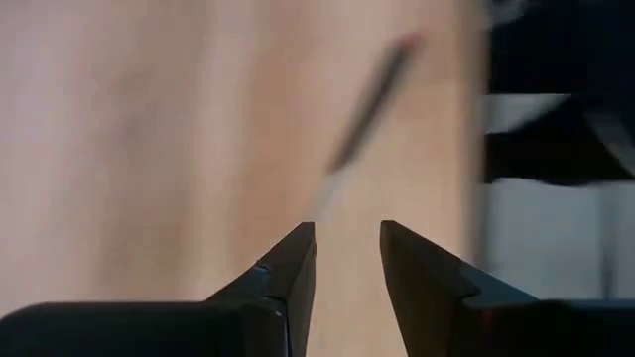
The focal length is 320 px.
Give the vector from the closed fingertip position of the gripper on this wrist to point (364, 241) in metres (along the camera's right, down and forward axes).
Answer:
(0.019, 0.021, 0.104)

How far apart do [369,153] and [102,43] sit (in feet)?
0.532

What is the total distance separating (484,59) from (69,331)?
28.9 cm

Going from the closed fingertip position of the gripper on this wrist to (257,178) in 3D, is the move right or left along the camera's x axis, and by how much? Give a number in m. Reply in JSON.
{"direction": "left", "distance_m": 0.047}

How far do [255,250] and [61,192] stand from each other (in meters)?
0.101

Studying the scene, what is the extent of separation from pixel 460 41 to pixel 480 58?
0.073 feet

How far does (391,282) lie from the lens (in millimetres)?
94

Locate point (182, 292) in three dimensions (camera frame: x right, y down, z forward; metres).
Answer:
(-0.076, 0.060, 0.175)

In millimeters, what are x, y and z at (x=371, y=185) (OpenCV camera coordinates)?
(34, 3, 216)

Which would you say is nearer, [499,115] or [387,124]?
[387,124]

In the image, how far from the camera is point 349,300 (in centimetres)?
21.0

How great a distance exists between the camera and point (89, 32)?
161 mm

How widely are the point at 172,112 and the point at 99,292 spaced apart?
0.327 feet

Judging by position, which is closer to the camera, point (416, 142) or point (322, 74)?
point (322, 74)

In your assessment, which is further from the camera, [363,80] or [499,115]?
[499,115]

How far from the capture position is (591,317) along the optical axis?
35mm

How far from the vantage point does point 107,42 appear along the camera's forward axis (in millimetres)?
163

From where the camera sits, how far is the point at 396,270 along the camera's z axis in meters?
0.089

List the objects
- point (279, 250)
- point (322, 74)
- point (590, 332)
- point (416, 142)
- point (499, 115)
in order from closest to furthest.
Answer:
point (590, 332) < point (279, 250) < point (322, 74) < point (416, 142) < point (499, 115)

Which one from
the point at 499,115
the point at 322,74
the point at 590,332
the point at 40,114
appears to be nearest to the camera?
the point at 590,332

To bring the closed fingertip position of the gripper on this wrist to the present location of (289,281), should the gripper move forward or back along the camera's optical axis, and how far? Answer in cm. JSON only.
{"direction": "back", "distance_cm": 4.4}

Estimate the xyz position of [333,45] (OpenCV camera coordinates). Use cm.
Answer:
(0.9, -8.8, 20.7)

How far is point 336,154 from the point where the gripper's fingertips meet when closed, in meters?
0.104

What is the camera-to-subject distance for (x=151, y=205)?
0.170 meters

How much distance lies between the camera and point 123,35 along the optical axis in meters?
0.166

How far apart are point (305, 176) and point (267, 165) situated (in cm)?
2.4

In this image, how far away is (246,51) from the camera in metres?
0.188
